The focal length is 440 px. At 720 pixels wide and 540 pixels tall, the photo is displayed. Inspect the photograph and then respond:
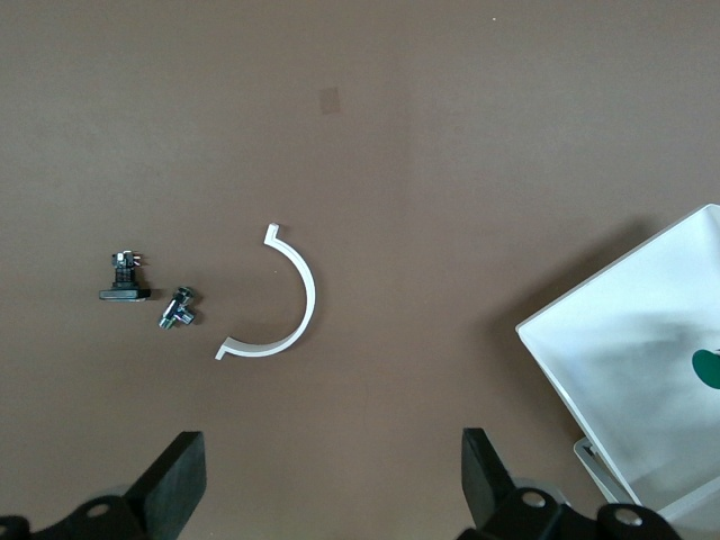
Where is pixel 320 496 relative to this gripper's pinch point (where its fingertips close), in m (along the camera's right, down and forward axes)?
(-0.053, 0.259, 0.464)

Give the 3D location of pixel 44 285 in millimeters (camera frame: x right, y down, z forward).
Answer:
(-424, 14, 574)

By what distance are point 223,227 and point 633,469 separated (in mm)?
598

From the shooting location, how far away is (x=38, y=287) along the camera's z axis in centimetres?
57.5

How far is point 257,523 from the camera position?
638 mm

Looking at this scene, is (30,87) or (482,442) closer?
(482,442)

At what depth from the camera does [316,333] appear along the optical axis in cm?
58.1

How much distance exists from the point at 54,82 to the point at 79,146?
7.8 cm

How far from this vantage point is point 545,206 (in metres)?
0.546

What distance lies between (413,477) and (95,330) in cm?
48.6

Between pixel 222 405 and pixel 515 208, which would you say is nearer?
pixel 515 208

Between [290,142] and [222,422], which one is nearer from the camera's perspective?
[290,142]

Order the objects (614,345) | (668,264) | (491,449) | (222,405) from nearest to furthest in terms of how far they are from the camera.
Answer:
(491,449)
(668,264)
(614,345)
(222,405)

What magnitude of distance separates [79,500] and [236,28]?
68.7 centimetres

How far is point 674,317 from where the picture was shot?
546mm

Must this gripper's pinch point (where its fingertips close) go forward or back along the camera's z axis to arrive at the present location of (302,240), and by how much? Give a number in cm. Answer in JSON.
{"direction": "forward", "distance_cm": 39.4}

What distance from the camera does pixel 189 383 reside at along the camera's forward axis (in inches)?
23.53

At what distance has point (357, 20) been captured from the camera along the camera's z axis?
0.508 m

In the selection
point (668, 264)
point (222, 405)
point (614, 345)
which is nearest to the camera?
point (668, 264)

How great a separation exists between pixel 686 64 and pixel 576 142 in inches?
5.90

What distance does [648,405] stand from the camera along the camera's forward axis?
0.567 m

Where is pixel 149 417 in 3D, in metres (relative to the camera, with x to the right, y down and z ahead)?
(-0.301, 0.201, 0.609)

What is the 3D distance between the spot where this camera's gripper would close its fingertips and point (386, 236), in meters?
0.409

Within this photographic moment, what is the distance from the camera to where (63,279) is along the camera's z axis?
22.55 inches

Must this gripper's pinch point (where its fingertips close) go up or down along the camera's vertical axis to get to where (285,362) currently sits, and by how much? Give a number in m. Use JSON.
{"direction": "down", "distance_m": 0.057}

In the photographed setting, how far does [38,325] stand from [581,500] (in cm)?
79.7

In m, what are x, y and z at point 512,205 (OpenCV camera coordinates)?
(0.187, -0.087, 0.546)
